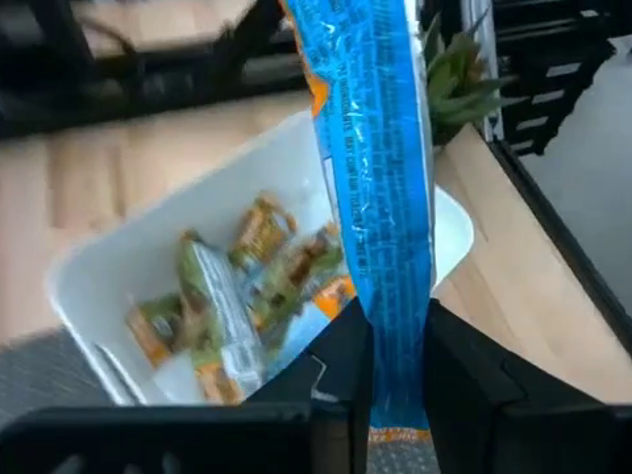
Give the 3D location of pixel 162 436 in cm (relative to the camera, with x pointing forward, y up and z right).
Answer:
(3.6, -1.6, -1.2)

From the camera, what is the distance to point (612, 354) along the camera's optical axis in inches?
10.73

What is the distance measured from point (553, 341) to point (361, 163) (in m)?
0.267

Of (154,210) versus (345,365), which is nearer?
(345,365)

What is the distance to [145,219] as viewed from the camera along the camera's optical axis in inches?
9.73

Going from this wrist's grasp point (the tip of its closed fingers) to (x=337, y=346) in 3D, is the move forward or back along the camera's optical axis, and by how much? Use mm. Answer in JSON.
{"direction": "back", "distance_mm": 32}

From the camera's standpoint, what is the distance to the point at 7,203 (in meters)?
0.336

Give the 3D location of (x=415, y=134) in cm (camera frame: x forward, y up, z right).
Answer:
(7.7, 1.9, 1.8)

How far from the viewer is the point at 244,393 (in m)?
0.218

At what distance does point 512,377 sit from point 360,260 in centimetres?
3.5

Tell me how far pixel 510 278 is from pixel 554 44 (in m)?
0.317

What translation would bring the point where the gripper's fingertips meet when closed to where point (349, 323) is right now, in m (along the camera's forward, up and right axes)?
(-0.021, 0.002, -0.013)

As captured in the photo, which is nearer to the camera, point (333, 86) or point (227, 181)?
point (333, 86)

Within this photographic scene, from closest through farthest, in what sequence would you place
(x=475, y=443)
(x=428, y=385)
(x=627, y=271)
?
(x=475, y=443) < (x=428, y=385) < (x=627, y=271)

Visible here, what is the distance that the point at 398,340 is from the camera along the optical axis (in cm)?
8.7

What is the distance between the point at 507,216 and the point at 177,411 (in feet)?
1.118

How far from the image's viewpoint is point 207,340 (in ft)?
0.769

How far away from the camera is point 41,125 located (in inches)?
14.32

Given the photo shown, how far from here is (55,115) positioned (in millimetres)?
362

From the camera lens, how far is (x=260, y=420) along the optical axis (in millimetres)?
35

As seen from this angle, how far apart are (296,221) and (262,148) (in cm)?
6.8

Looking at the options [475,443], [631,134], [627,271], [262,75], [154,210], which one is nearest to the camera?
[475,443]

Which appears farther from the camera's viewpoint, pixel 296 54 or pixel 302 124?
pixel 296 54

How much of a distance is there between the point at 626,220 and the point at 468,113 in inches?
52.79

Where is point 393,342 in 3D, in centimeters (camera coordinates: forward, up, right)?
(8.7, -2.2, 1.6)

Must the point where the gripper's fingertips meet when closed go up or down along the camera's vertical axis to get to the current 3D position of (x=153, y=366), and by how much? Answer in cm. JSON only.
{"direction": "down", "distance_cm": 5.7}

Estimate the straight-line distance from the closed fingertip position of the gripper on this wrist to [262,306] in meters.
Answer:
0.161
